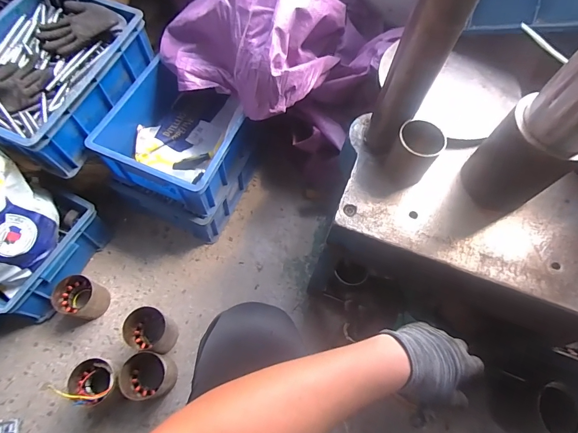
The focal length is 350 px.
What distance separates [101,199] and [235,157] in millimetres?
404

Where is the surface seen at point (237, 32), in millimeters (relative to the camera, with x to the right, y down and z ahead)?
(-107, -384, 736)

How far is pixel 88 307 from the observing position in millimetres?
910

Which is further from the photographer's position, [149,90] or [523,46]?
[149,90]

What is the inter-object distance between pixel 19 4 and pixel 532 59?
3.801ft

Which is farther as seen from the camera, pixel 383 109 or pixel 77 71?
pixel 77 71

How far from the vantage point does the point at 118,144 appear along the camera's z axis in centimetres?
89.0

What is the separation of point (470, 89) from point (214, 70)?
551mm

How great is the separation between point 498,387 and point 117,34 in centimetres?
120.2

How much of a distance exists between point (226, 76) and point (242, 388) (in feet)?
2.258

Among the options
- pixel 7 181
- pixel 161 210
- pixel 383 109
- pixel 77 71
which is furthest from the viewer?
pixel 161 210

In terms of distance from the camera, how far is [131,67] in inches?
33.23

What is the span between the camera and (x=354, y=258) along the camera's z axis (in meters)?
0.878

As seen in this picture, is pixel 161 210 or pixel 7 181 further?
pixel 161 210

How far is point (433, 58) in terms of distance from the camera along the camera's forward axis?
44.1 centimetres

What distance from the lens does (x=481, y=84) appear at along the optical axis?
666 millimetres

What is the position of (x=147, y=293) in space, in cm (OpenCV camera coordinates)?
(-37.8, 20.5, 94.2)

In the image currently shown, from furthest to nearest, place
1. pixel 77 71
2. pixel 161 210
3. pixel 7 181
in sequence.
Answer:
pixel 161 210
pixel 77 71
pixel 7 181

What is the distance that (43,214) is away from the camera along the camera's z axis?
81.5 centimetres

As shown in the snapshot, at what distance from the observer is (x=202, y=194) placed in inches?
31.68

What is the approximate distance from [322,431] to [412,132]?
415 mm

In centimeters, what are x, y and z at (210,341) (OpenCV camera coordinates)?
(-10.7, 17.1, 48.5)

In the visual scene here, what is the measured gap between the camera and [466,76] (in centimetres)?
67.0
